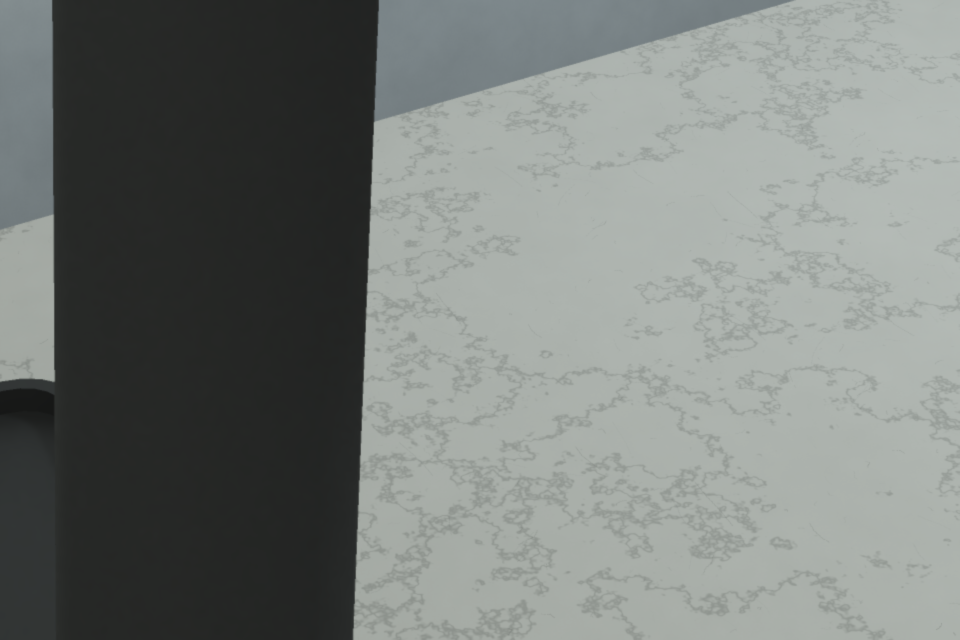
What distance is the point at (845, 118) from the camera at? Tell me briefly.
Roughly 110.8 centimeters.
What distance is the point at (155, 103) from the camera at? Tell me briefly.
Roughly 32.1 centimeters.
What distance is the point at (49, 71) from the camera at? Tell me briefly.
Roughly 115.5 centimeters.
What distance is the point at (329, 273) from the camera at? Tell me briefly.
Roughly 33.9 centimeters.
What distance is the point at (598, 484) from the camera at? Tell me briefly.
Roughly 80.1 centimeters.
